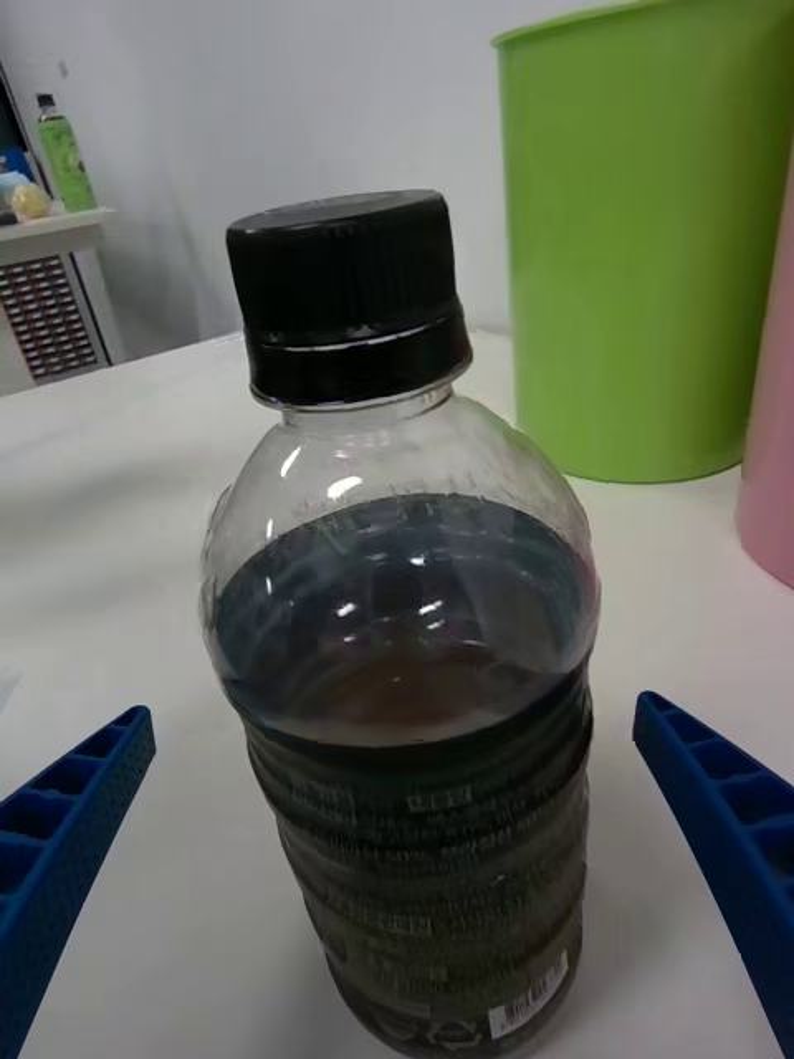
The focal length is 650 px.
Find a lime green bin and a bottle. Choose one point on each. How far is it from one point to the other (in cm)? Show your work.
Lime green bin: at (645, 186), depth ≈ 29.0 cm
Bottle: at (404, 626), depth ≈ 8.8 cm
Difference across the image ≈ 20.4 cm
Depth difference = 29.0 - 8.8 = 20.2 cm
Distance = sqrt(difference across the image^2 + depth difference^2) = sqrt(20.4^2 + 20.2^2) = 28.7 cm
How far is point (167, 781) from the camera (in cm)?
23.8
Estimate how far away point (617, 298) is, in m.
0.323
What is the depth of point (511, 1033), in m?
0.143
